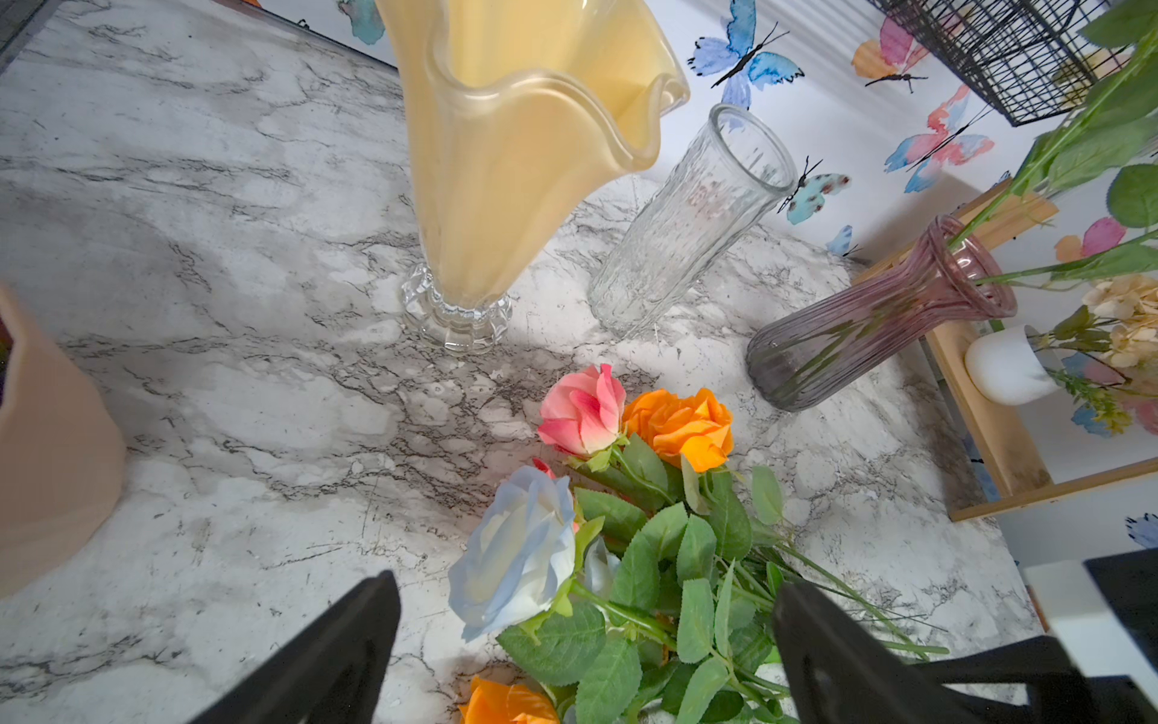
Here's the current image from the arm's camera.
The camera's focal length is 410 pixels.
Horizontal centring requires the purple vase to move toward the left.
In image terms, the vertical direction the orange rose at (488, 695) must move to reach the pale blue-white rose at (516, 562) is up.
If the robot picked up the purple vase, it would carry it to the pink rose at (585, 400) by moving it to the left in the frame.
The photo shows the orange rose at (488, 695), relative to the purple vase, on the left.
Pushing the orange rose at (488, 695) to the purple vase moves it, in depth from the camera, farther
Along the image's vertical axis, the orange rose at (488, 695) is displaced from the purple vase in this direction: down.
